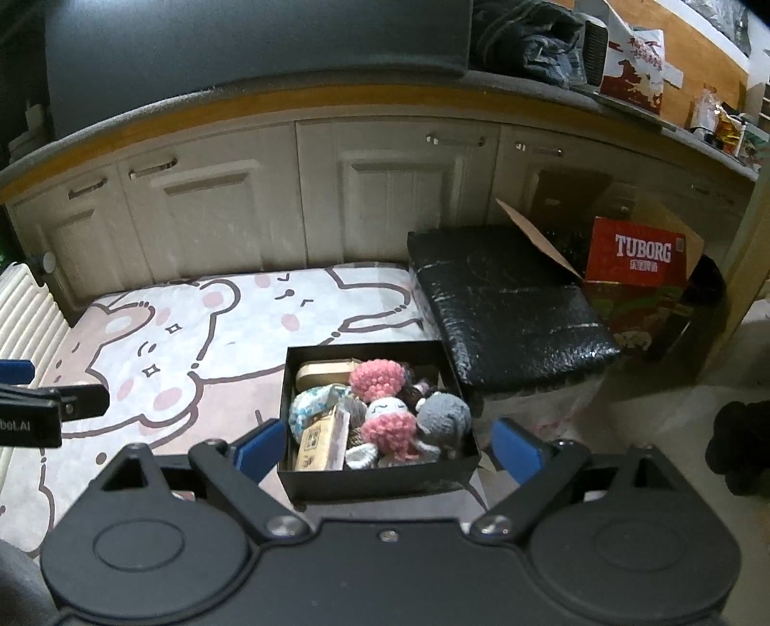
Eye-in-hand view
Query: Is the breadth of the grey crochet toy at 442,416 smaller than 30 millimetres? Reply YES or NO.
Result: NO
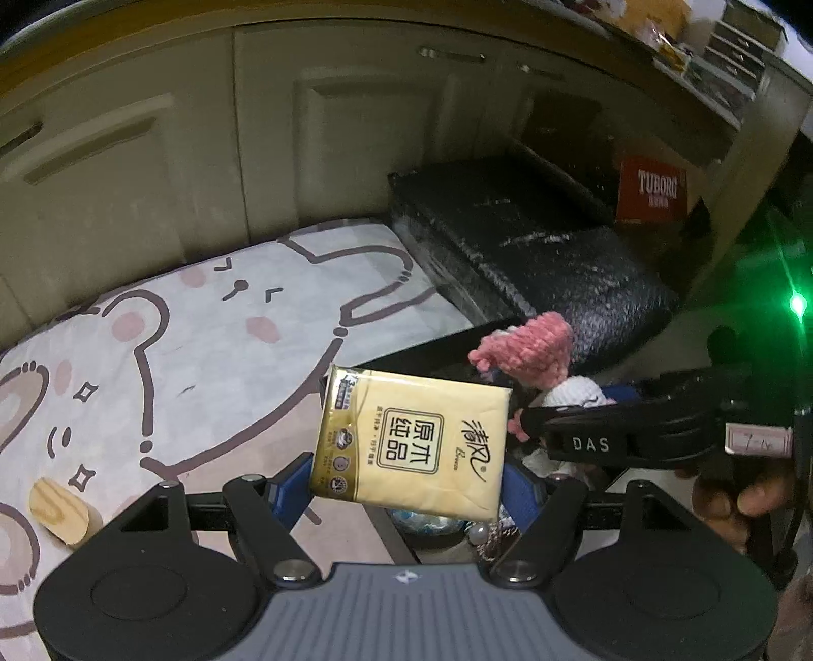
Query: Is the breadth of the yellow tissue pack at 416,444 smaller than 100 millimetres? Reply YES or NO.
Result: YES
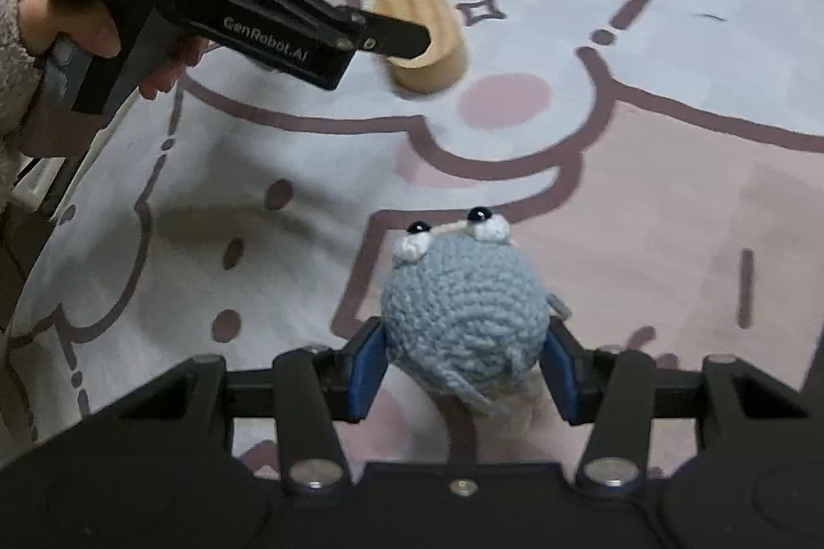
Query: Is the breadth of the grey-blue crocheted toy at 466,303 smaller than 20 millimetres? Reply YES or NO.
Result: NO
